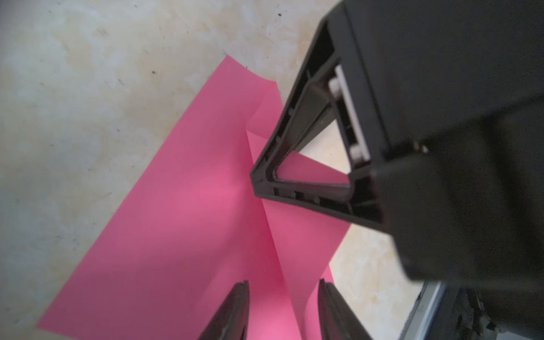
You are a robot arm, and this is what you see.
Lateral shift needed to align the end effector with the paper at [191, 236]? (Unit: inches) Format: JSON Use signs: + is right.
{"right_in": -2.1}
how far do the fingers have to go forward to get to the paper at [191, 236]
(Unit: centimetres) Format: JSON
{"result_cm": 2.8}
